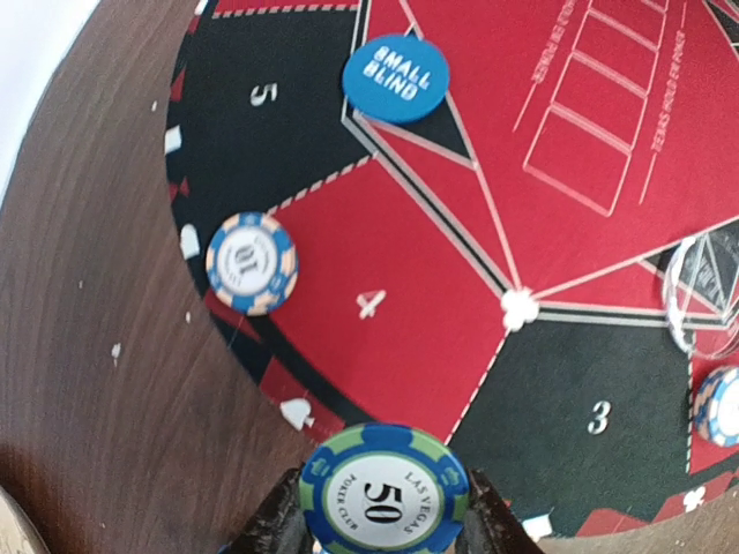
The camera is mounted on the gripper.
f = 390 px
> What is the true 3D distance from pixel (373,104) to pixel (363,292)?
8.4 centimetres
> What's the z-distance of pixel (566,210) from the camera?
15.3 centimetres
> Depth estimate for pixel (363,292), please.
16.2 centimetres
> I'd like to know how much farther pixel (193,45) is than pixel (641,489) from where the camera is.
3.2 centimetres
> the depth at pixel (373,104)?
16.0 centimetres
